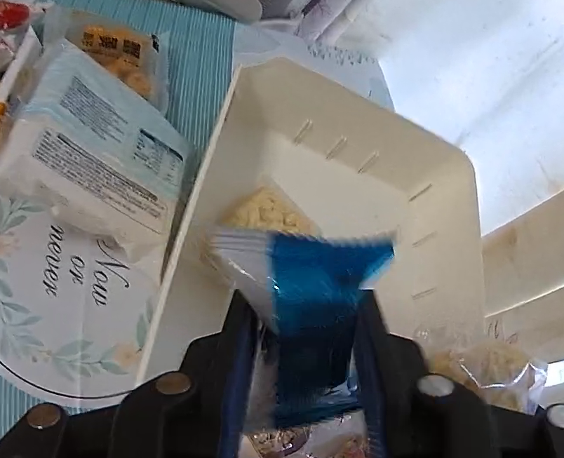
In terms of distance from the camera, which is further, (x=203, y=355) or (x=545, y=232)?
(x=545, y=232)

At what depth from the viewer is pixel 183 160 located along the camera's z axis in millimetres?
338

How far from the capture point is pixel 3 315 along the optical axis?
254mm

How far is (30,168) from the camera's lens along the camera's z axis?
227 mm

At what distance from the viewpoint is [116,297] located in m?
0.30

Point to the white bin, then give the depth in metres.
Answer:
(441, 169), 0.421 metres

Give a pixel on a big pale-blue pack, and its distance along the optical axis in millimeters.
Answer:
[97, 148], 273 millimeters

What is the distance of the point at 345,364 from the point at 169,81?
0.35m

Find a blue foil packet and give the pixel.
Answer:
[322,302]

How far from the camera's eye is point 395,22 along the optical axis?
0.49m

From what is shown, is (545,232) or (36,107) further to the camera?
(545,232)

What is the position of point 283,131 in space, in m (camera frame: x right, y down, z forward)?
(0.001, -0.095, 0.414)

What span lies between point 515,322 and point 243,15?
0.44 m

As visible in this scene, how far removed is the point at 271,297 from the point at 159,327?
13.5 centimetres

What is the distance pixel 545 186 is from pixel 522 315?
11.3 cm

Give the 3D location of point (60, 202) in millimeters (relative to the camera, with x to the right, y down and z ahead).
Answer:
(-137, -14, 242)

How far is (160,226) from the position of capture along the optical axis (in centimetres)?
30.1

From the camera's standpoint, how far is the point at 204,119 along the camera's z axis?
394 millimetres

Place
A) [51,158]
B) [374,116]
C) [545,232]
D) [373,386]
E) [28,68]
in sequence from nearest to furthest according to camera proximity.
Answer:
[373,386]
[51,158]
[28,68]
[545,232]
[374,116]

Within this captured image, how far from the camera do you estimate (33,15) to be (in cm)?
30.2

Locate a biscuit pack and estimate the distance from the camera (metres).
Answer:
(111, 50), 0.317 metres
